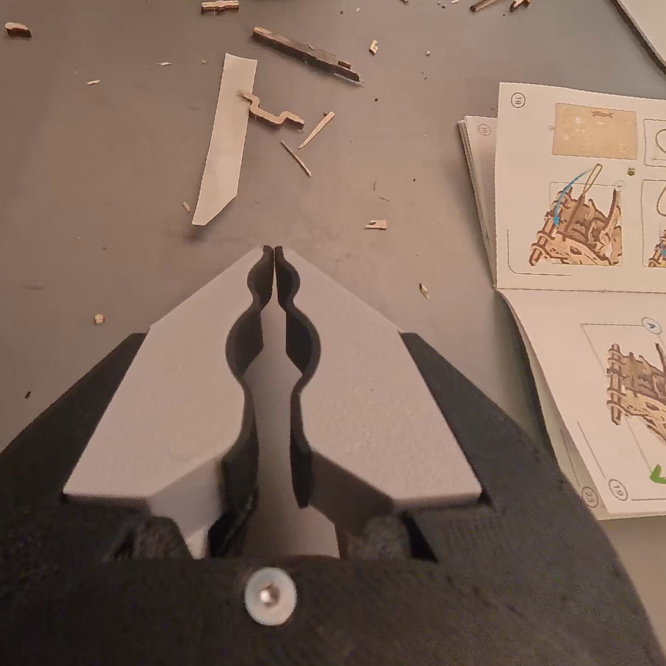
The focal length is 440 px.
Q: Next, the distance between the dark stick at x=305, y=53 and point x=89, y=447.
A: 8.0 inches
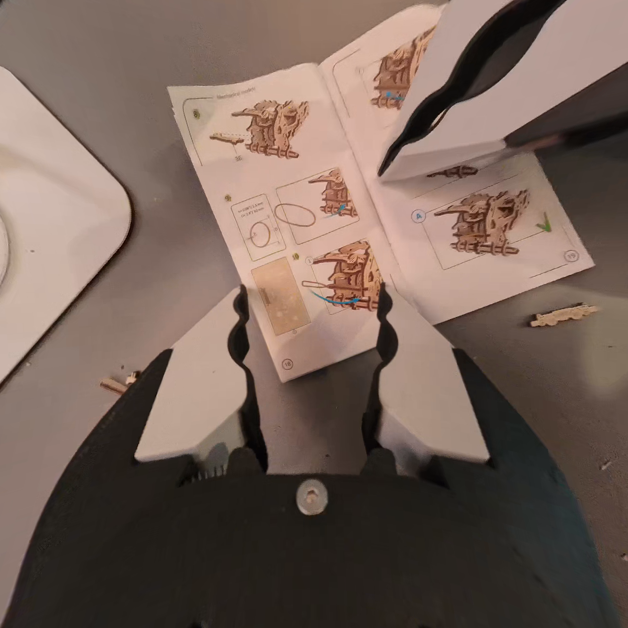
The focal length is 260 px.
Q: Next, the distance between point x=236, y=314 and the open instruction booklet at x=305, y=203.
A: 3.5 inches
